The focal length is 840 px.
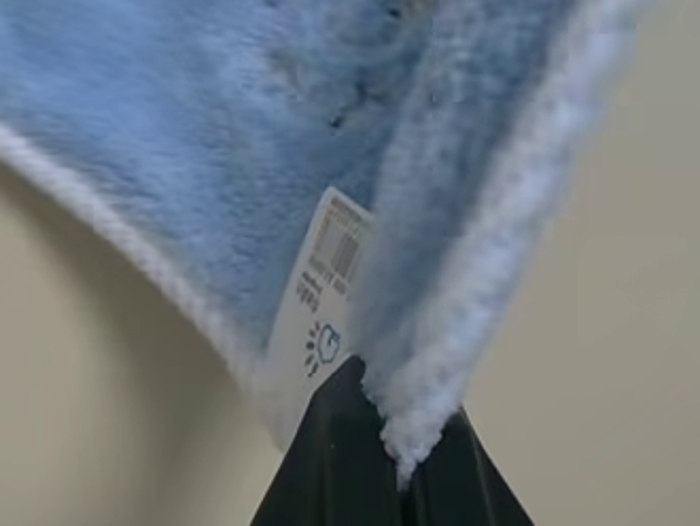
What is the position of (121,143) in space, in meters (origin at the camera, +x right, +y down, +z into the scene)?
(-0.055, -0.029, 0.204)

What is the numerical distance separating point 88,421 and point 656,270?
0.510ft

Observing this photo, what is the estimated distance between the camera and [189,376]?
0.218 meters

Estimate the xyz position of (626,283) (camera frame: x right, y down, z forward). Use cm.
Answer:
(7.2, 0.6, 22.4)

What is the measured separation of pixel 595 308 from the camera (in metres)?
0.224

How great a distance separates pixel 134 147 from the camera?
0.669 feet

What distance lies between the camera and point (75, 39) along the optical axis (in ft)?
0.672

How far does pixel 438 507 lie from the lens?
0.295 ft

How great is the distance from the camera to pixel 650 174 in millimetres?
223

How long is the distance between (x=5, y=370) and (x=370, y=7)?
0.132 metres

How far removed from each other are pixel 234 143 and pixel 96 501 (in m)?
0.103

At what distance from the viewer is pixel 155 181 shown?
8.00 inches

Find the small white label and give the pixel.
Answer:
(329, 285)

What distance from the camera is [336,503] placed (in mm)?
88

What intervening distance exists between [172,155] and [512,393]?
0.107 m
